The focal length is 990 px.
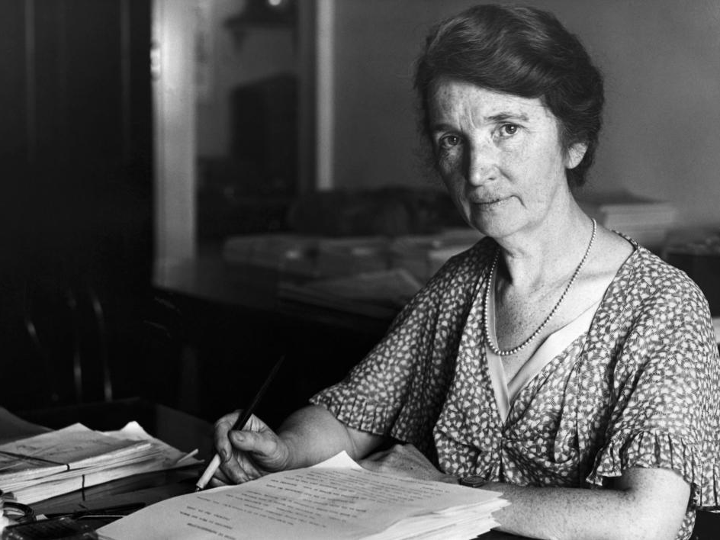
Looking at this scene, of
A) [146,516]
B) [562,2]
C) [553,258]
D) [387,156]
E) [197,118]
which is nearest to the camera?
[146,516]

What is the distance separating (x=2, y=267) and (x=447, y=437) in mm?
2504

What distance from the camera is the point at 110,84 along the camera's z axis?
3581 mm

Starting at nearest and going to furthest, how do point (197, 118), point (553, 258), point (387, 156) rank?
point (553, 258) → point (387, 156) → point (197, 118)

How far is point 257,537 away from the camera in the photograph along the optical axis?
989 mm

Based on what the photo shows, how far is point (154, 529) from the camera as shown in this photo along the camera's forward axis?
1.05 metres

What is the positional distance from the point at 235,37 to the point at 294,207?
0.62m

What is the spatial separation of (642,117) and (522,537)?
36.3 inches

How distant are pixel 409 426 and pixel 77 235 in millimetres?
2374

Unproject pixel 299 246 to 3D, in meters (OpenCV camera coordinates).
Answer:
(-0.17, -0.07, 2.85)

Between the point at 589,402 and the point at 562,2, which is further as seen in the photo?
the point at 562,2

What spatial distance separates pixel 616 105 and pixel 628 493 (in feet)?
2.83

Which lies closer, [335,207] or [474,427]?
[474,427]

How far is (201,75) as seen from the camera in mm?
3331

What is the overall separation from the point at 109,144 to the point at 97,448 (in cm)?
241

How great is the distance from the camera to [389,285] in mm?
2297

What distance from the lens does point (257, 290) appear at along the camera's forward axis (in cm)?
269

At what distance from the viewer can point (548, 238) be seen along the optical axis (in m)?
1.39

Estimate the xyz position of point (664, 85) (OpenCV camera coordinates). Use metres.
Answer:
(0.53, -0.32, 1.74)

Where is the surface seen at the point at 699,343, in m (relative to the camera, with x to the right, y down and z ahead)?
(0.41, 0.09, 1.21)

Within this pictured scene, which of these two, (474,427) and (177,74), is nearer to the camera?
(474,427)

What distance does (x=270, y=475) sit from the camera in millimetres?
1218

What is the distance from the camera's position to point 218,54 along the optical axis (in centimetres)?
330
